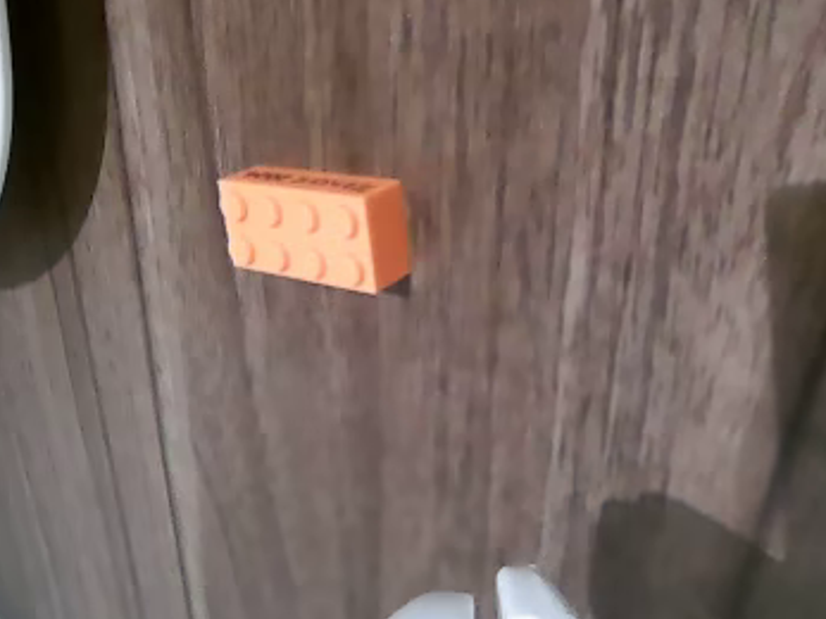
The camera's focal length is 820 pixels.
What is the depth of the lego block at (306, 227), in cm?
15.4
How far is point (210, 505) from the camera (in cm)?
21.8
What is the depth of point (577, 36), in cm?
11.5
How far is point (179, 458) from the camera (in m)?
0.220
